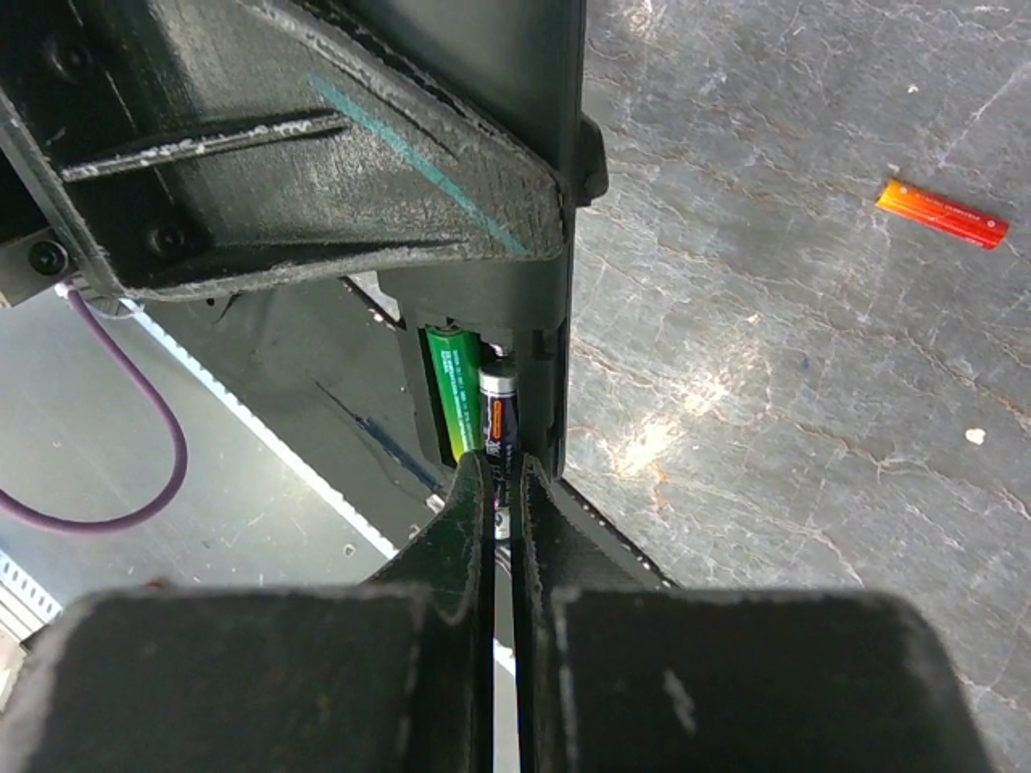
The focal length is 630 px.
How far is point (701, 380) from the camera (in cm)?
28.2
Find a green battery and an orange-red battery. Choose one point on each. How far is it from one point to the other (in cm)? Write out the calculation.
Green battery: at (453, 347), depth ≈ 12.5 cm
Orange-red battery: at (904, 200), depth ≈ 22.2 cm
Offset across the image ≈ 16.2 cm
Depth offset = 22.2 − 12.5 = 9.7 cm
Distance = √(offset across the image² + depth offset²) = √(16.2² + 9.7²) = 18.9 cm
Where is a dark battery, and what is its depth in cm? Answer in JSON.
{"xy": [500, 409], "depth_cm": 13.3}
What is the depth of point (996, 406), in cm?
24.4
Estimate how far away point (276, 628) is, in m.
0.033
